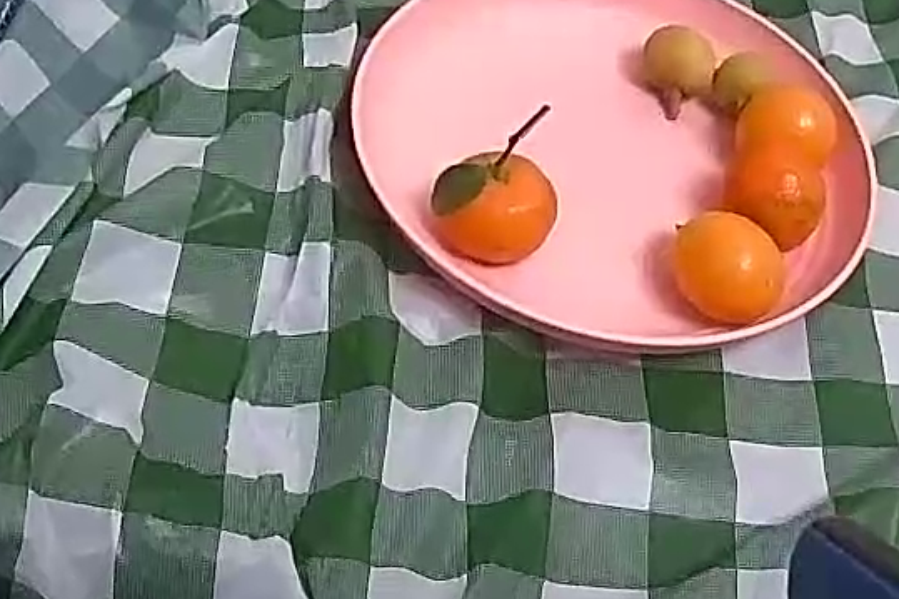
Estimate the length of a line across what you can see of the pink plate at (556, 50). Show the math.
Physical size ≈ 20.0 cm
Opposite edges: (365, 48), (858, 262)
Size in the image = √((858 - 365)² + (262 - 48)²) = 537 px
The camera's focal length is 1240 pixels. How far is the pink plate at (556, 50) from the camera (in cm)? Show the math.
Depth = focal length × physical size / size in the image = 1240 × 20.0 / 537 = 46.2 cm
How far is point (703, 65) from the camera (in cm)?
48.5
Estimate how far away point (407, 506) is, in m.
0.360
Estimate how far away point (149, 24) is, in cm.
50.2
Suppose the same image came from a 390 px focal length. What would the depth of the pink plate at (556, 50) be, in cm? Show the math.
Depth = focal length × physical size / size in the image = 390 × 20.0 / 537 = 14.5 cm
